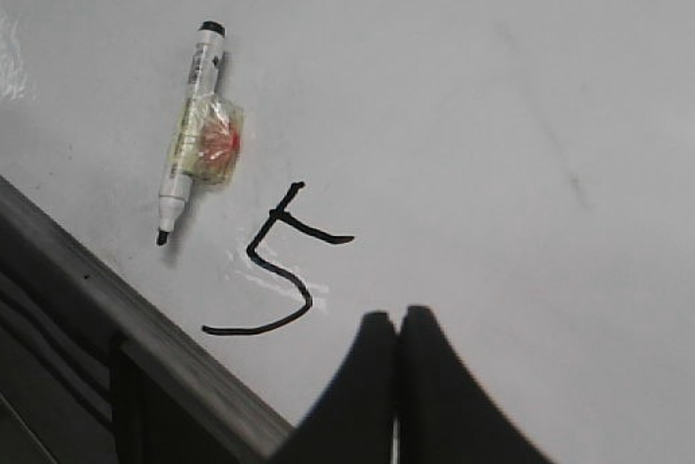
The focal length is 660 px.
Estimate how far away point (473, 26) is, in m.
0.338
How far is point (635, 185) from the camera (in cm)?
28.1
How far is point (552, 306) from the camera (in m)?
0.278
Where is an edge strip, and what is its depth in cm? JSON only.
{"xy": [116, 323], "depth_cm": 35.8}
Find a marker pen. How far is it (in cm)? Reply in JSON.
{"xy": [202, 74], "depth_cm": 36.6}
